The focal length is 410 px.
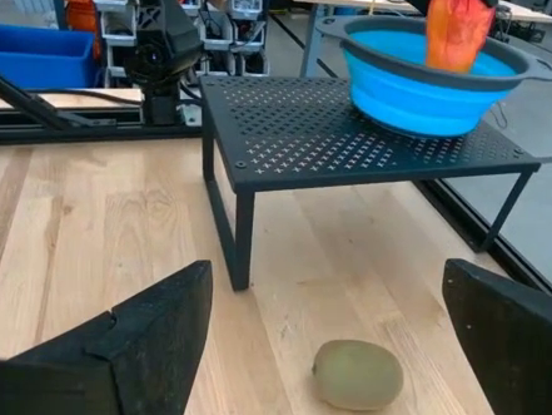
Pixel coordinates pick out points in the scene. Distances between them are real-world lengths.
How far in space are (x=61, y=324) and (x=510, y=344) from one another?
369 mm

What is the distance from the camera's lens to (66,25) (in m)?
2.352

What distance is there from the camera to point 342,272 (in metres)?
0.441

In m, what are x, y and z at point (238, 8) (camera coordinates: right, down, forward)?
(-0.191, -1.015, 2.055)

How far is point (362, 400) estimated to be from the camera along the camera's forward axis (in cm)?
30.7

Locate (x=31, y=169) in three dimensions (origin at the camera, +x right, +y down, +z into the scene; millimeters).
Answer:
(-311, -48, 521)

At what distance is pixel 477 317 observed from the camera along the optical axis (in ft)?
0.289

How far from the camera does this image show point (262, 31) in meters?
2.137

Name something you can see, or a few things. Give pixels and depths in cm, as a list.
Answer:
- fruit [460, 24]: 36.8 cm

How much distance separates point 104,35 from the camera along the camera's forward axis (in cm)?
200.0

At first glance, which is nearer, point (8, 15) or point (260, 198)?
point (260, 198)

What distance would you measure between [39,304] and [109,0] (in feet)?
6.466

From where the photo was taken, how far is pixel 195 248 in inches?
17.52

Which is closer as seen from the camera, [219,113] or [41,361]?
[41,361]

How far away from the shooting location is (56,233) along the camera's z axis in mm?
438

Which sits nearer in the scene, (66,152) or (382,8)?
(66,152)

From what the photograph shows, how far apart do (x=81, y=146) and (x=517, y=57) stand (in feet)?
1.822

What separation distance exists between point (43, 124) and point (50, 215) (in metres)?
0.170
